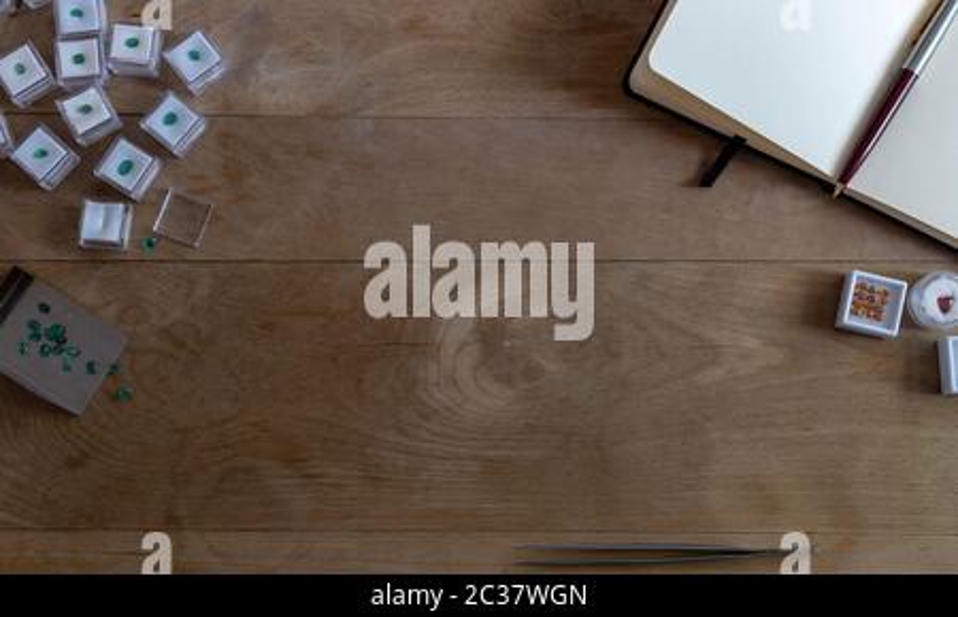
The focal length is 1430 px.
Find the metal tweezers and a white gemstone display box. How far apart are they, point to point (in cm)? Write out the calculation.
Metal tweezers: at (641, 554), depth: about 82.9 cm
White gemstone display box: at (871, 305), depth: about 83.0 cm
Gap across the image: about 19.7 cm
Depth gap = 83.0 - 82.9 = 0.1 cm
Distance = sqrt(gap across the image^2 + depth gap^2) = sqrt(19.7^2 + 0.1^2) = 19.7 cm
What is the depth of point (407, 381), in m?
0.833
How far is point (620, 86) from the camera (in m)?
0.844
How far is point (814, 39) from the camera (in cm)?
81.7
